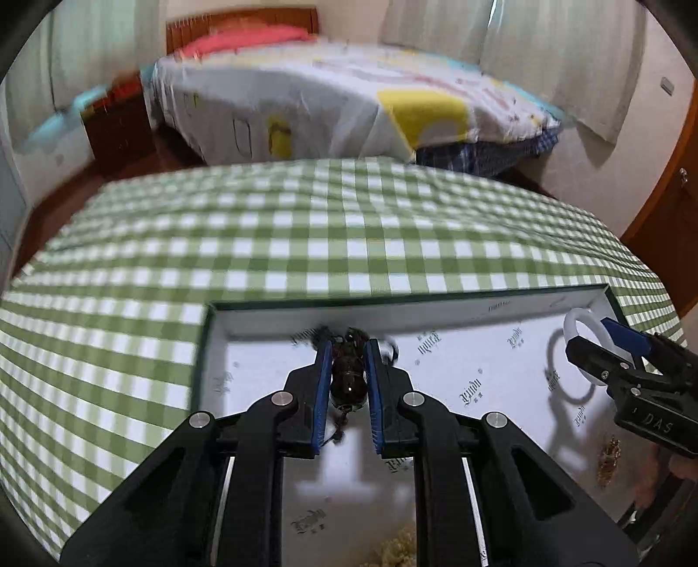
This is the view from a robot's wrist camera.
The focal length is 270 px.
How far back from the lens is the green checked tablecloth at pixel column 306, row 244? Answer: 198 mm
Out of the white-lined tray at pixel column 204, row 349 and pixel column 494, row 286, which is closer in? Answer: The white-lined tray at pixel column 204, row 349
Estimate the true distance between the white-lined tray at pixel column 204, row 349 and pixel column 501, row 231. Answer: 249 mm
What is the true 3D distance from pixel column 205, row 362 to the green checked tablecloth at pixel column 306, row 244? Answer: 114 mm
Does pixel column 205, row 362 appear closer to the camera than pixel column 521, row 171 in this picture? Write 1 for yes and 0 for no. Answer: 1
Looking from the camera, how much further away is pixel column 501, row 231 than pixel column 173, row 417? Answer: 103 mm
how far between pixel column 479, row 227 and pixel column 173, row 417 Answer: 273 mm
